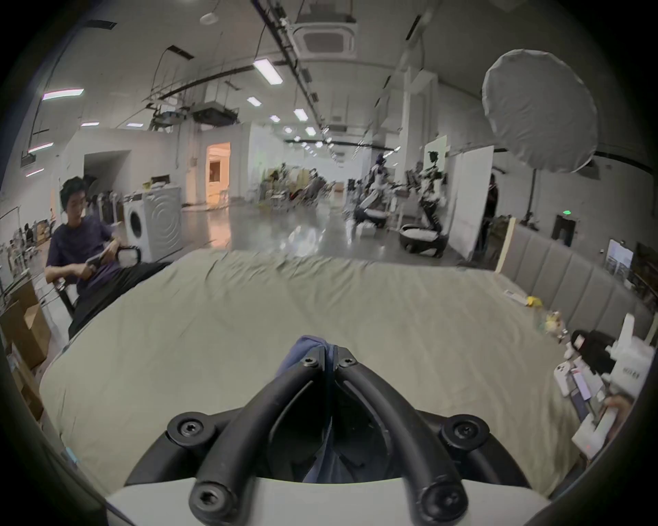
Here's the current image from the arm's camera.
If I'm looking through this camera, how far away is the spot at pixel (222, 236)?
about 10.1 feet
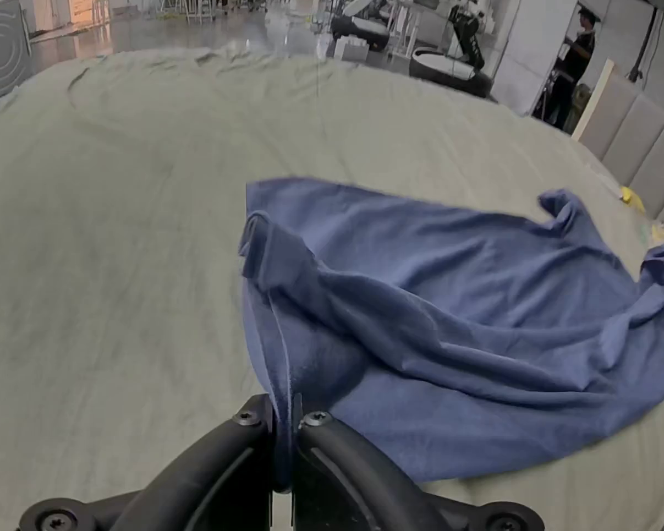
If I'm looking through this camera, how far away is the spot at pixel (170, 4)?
about 12.9 feet
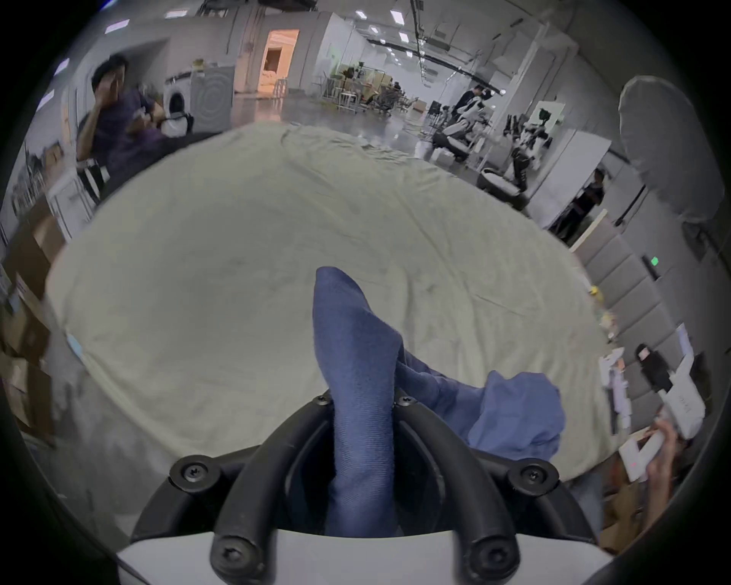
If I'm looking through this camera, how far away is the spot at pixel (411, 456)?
about 0.2 feet
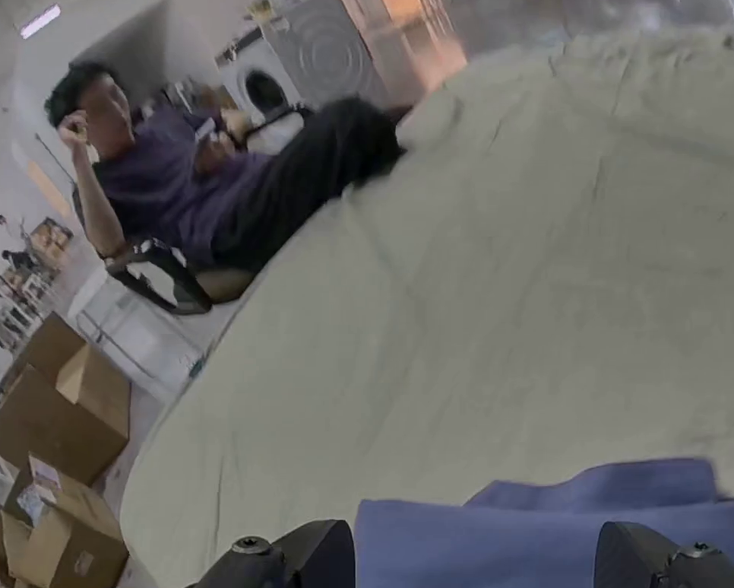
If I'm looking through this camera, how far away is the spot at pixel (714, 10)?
about 6.3 feet
